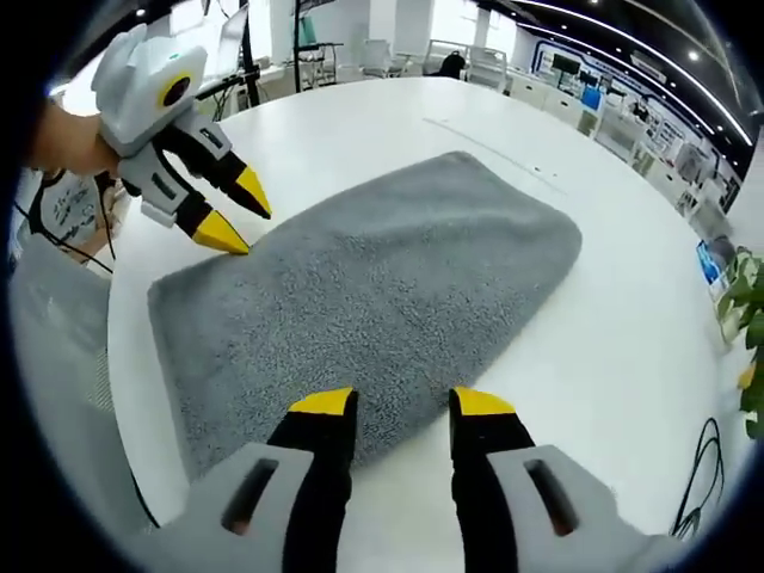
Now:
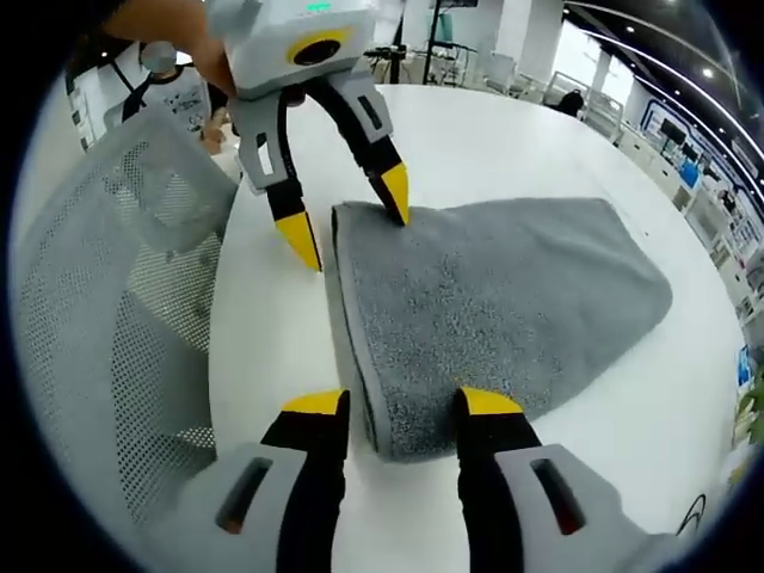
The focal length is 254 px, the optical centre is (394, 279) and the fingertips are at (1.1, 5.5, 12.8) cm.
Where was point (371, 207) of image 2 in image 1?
[193, 266]
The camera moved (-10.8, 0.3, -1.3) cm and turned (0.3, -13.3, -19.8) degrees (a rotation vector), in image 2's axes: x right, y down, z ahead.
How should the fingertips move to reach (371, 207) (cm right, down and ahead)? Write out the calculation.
Same point in image 1: (193, 266)
Lens distortion: too large to triangulate
Estimated depth ≈ 20.7 cm
Right of the camera ≈ -2.0 cm
Down from the camera ≈ -6.1 cm
From the fingertips = (right, down, depth) - fingertips = (-2.0, -6.1, 20.7) - (1.1, 5.5, 12.8) = (-3.1, -11.6, 7.9) cm
Between the fingers? no
